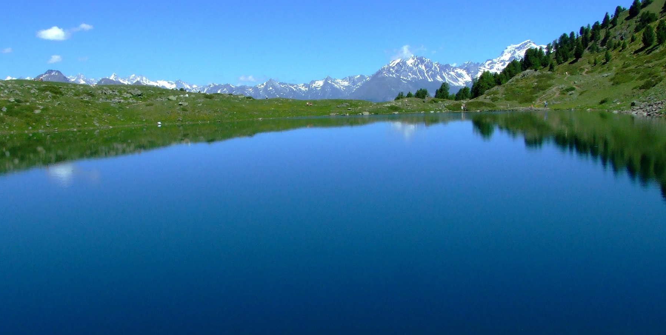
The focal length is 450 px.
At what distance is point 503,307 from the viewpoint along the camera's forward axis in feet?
44.3

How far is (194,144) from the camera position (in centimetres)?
6790

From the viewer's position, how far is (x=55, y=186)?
36350mm

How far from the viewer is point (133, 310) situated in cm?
1416

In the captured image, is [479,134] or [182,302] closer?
[182,302]

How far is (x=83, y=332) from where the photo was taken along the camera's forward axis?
1301cm

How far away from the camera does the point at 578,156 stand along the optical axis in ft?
139

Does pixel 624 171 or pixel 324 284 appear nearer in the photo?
pixel 324 284

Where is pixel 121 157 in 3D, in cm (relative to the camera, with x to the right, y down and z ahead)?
(-2522, -114, 5353)

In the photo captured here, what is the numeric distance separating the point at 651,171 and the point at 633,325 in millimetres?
26221

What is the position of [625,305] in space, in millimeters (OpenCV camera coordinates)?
(8573, 4059, 13502)

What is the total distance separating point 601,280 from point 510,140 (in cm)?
4694

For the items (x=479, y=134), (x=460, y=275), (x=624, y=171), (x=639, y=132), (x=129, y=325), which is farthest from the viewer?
(x=479, y=134)

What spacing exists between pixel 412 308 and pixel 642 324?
19.9 feet

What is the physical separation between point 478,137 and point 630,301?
54783 millimetres

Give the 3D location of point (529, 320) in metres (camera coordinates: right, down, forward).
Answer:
(5.43, 4.24, 12.64)

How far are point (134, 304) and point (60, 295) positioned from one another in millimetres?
3250

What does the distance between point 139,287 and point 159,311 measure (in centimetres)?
238

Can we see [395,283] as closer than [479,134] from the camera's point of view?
Yes

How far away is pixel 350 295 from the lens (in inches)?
574

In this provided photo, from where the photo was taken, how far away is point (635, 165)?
36.1 m

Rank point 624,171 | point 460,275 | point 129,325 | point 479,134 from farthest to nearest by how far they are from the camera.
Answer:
point 479,134, point 624,171, point 460,275, point 129,325

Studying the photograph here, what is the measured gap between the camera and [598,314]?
13.0 metres
